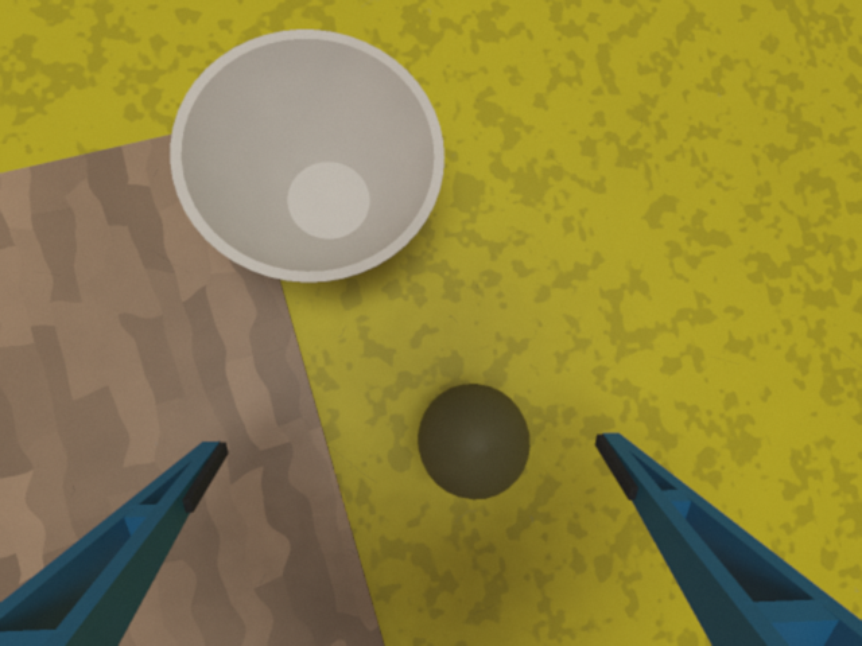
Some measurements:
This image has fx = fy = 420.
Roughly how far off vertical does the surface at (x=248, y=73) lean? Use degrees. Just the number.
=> 27
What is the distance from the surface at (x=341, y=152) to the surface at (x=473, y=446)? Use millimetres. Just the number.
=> 134
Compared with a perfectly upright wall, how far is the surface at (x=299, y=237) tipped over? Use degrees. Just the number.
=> 35
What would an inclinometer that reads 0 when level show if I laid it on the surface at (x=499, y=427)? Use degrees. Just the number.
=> 25
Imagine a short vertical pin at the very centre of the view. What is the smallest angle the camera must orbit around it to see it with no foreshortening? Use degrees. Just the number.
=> 81
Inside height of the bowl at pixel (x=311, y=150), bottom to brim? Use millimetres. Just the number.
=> 40
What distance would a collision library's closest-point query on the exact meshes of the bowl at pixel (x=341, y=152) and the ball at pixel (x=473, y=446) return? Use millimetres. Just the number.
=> 54
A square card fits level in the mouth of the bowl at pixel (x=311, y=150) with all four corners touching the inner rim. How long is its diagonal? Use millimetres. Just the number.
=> 85
